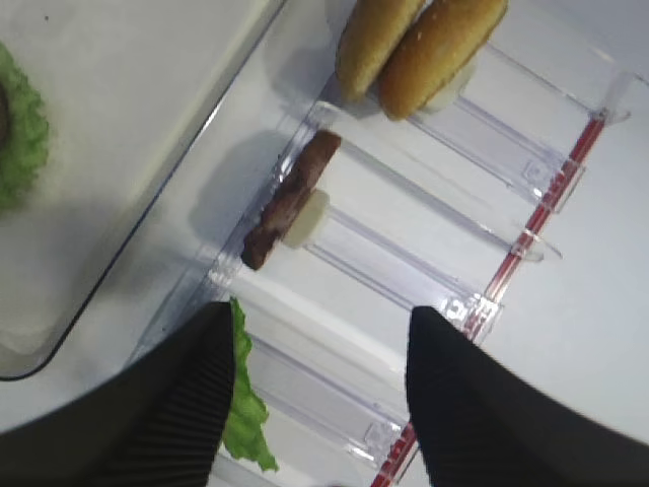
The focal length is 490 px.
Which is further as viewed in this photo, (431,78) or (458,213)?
(458,213)

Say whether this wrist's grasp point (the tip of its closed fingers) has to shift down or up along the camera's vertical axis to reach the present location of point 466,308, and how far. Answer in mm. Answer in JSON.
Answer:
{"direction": "down", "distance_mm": 30}

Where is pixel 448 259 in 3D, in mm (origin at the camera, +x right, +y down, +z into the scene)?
(83, 21, 340)

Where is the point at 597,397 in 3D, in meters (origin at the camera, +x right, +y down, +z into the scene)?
(0.189, 0.118, 0.348)

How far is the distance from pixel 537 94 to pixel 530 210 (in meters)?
0.080

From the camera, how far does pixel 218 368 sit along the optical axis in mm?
103

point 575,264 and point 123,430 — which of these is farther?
point 575,264

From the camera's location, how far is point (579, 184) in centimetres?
34.8

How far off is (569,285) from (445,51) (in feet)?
0.647

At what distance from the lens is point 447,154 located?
34.0 cm

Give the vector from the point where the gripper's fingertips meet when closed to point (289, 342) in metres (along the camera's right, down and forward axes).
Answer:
(-0.025, 0.051, 0.209)

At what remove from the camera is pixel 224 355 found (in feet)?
0.353

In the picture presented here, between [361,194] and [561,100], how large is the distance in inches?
6.07

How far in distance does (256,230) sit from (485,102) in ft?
0.640

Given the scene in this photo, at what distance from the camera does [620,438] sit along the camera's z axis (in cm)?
6.7

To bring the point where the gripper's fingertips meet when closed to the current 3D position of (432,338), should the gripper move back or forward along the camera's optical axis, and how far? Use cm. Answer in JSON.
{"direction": "back", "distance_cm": 2.1}

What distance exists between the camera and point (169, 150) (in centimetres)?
32.3

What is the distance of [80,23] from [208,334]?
0.299 m

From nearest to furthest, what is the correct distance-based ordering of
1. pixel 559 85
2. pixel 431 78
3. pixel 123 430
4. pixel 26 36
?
pixel 123 430, pixel 431 78, pixel 26 36, pixel 559 85

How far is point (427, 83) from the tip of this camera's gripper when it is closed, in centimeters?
17.0

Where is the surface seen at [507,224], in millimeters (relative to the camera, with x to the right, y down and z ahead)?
(125, -2, 343)

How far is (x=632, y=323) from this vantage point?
1.150 ft

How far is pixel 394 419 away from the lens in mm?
336

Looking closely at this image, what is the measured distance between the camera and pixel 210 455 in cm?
10.1

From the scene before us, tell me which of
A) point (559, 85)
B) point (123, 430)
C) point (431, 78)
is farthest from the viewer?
point (559, 85)

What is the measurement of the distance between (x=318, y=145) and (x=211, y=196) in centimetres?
10.7

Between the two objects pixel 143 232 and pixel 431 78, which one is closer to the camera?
pixel 431 78
